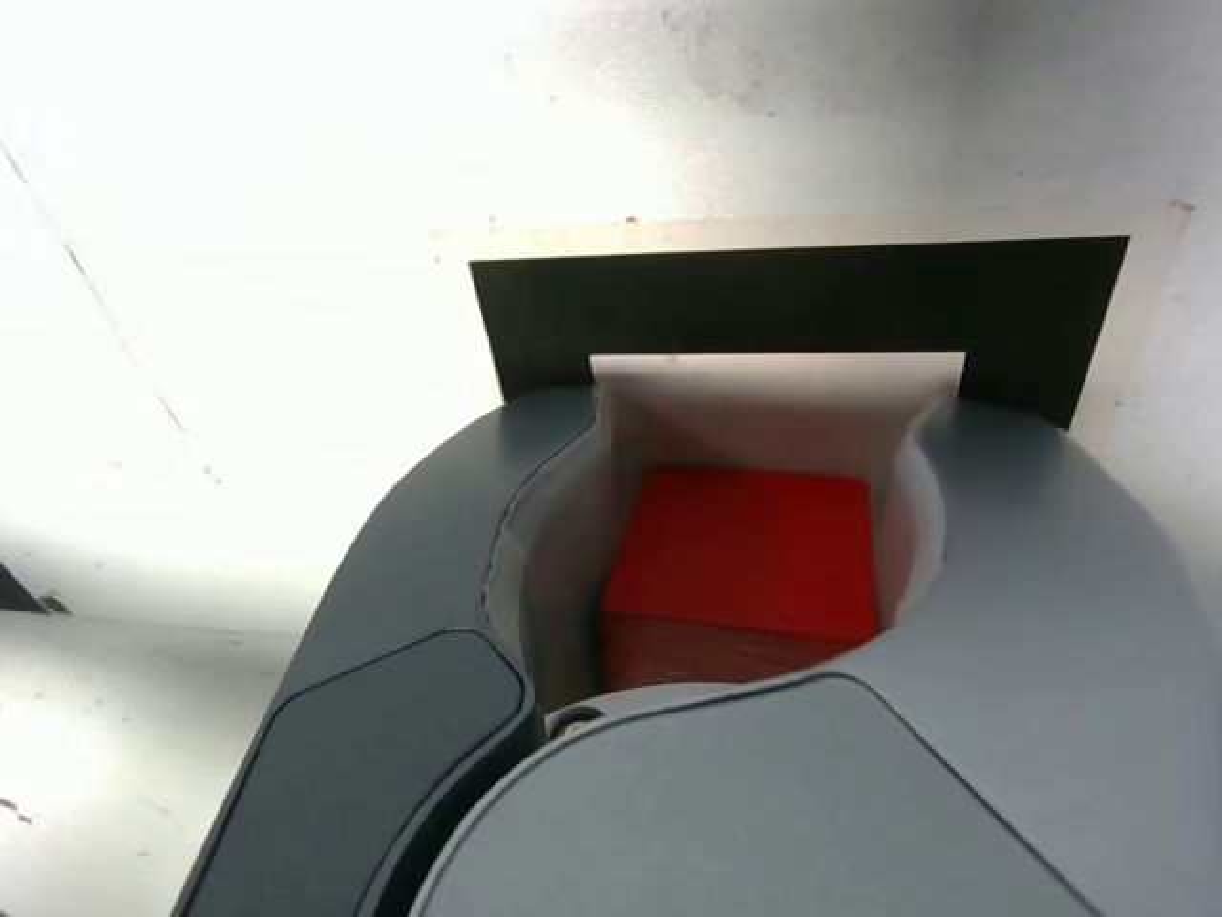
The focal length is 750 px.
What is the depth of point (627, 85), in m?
0.102
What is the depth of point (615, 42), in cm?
9.9
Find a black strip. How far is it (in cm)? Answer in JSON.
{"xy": [1020, 304], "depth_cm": 11.1}
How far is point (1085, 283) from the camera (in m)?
0.107
